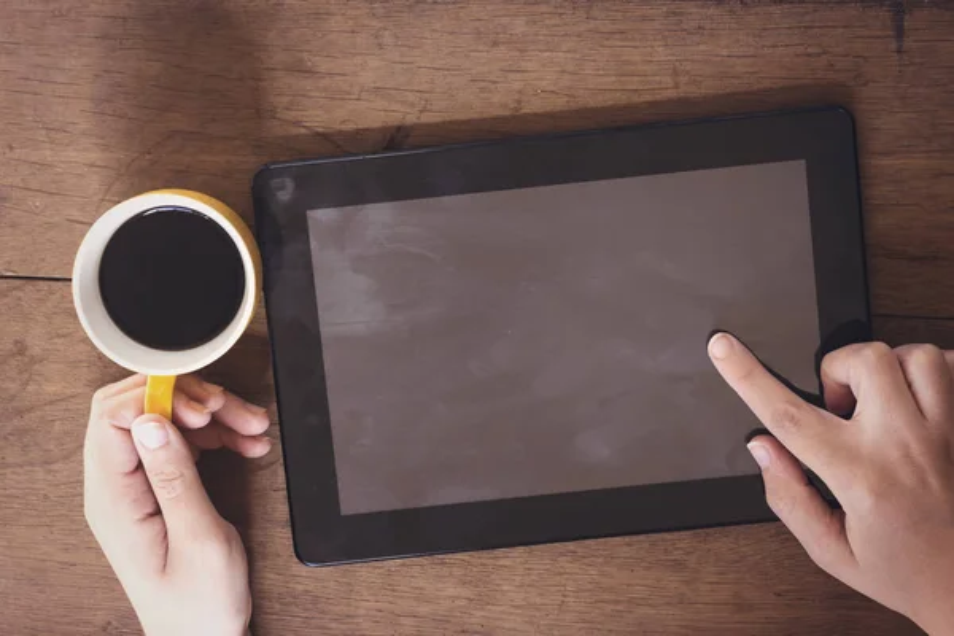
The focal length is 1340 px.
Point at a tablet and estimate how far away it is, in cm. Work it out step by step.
Location: (549, 328)
Opposite edges: (282, 409), (859, 228)
Size in the image = √((859 - 282)² + (409 - 228)²) = 605 px
True size ≈ 25.8 cm
Distance = focal length · true size / size in the image = 1340 · 25.8 / 605 = 57.1 cm
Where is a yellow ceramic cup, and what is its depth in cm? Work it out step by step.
Location: (134, 349)
Opposite edges: (147, 412), (186, 190)
Size in the image = √((186 - 147)² + (412 - 190)²) = 225 px
True size ≈ 9.3 cm
Distance = focal length · true size / size in the image = 1340 · 9.3 / 225 = 55.4 cm
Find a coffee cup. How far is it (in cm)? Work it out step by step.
Location: (166, 286)
Opposite edges: (145, 411), (193, 193)
Size in the image = √((193 - 145)² + (411 - 193)²) = 223 px
True size ≈ 9.3 cm
Distance = focal length · true size / size in the image = 1340 · 9.3 / 223 = 55.9 cm
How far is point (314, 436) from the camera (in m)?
0.580
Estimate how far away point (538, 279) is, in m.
0.570
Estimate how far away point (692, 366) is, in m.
0.571
